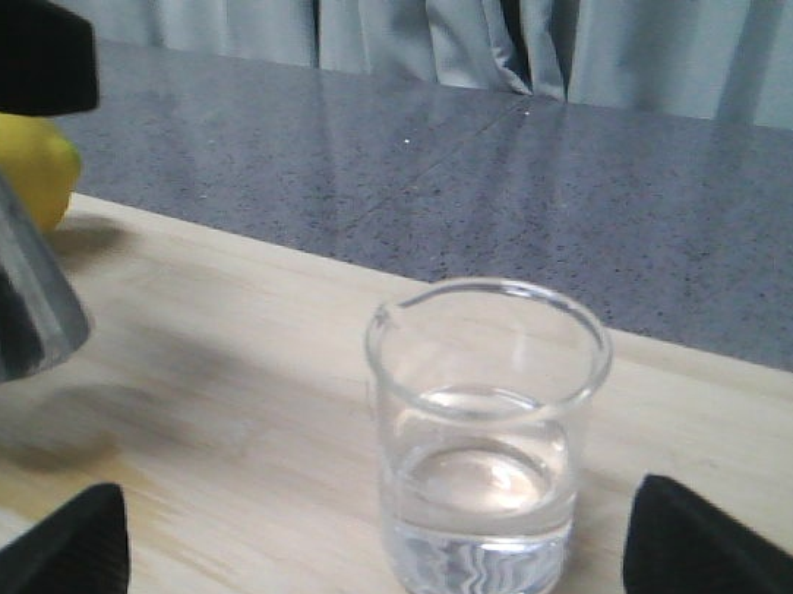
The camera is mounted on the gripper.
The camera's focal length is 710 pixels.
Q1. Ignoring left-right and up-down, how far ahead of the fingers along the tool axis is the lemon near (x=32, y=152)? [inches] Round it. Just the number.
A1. 7

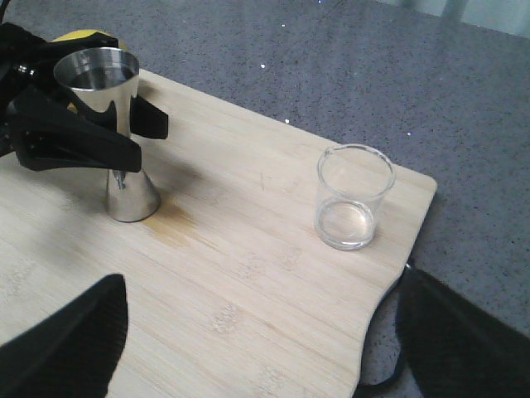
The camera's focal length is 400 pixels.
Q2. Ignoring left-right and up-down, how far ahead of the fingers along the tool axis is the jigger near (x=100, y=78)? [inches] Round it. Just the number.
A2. 6

